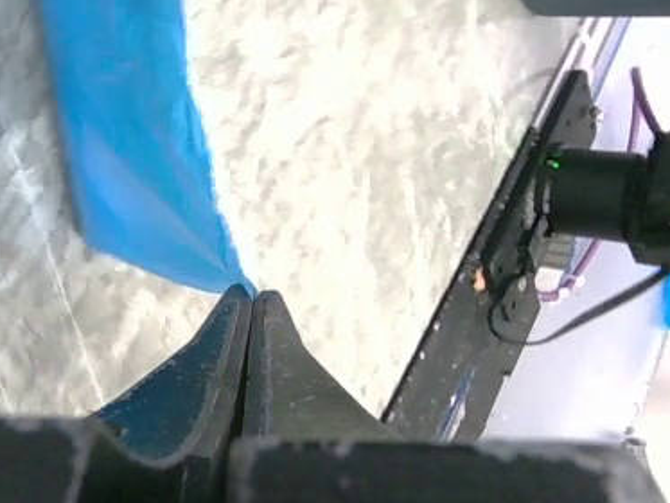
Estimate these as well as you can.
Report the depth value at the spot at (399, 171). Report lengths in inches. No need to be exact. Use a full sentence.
The camera sees the spot at (399, 171) at a depth of 15 inches.
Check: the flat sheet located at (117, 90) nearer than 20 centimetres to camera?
Yes
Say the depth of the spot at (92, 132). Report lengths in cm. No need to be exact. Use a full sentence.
From where the picture was taken, the spot at (92, 132) is about 19 centimetres away.
